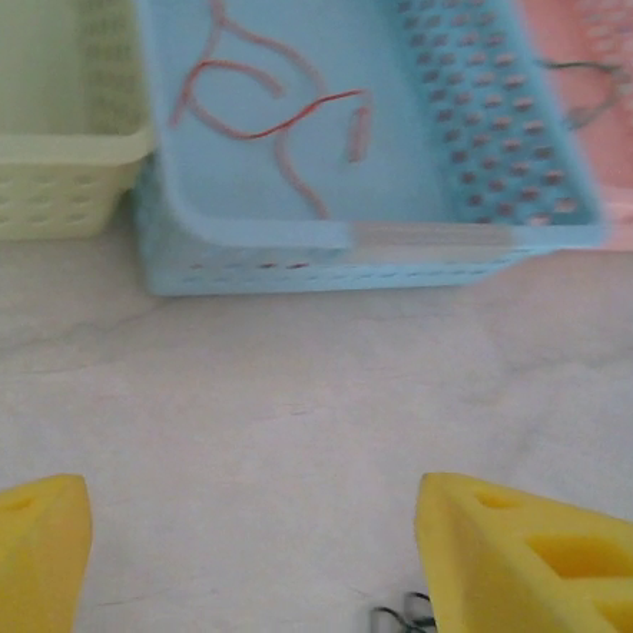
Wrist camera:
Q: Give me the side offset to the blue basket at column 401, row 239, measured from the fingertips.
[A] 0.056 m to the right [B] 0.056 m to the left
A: [A] 0.056 m to the right
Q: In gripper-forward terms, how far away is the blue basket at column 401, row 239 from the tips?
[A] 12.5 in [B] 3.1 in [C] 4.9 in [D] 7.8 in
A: [C] 4.9 in
